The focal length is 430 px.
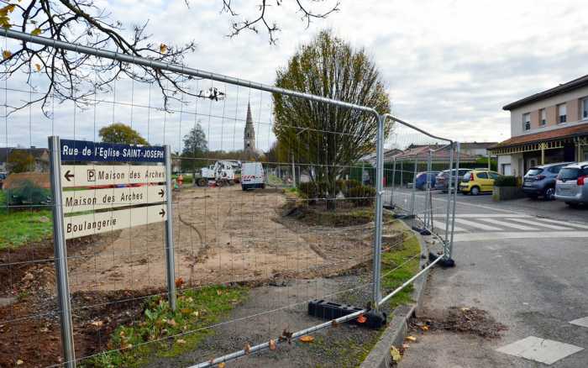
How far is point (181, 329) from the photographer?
4.37m

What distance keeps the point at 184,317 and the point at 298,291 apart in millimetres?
1715

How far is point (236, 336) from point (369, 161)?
4.01 m

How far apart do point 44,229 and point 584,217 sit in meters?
17.7

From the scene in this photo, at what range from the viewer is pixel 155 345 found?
155 inches

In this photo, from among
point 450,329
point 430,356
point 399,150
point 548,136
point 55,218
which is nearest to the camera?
point 55,218

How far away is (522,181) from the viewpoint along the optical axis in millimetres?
24125

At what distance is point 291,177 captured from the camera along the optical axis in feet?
14.7

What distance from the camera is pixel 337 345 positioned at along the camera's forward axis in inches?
156

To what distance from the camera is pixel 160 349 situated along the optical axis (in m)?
3.86

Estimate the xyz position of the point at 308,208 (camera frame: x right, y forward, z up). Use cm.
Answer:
(27, 788, -45)

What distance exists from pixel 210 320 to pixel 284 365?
131 cm

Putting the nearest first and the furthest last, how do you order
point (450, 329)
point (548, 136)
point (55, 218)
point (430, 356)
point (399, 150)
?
point (55, 218)
point (430, 356)
point (450, 329)
point (399, 150)
point (548, 136)

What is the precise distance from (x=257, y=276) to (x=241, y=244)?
3642mm

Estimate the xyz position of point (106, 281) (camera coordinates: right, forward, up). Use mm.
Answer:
(-3099, 7180, -1602)

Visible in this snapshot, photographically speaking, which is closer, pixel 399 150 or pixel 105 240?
pixel 399 150

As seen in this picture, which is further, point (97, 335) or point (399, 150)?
point (399, 150)

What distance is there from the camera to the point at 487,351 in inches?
168

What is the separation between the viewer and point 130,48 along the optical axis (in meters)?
6.06

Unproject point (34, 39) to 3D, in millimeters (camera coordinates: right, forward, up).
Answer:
(-1520, 2543, 847)

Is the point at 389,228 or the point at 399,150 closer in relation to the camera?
the point at 399,150

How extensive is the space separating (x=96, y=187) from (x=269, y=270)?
15.0 feet

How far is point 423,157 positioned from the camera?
9625 mm
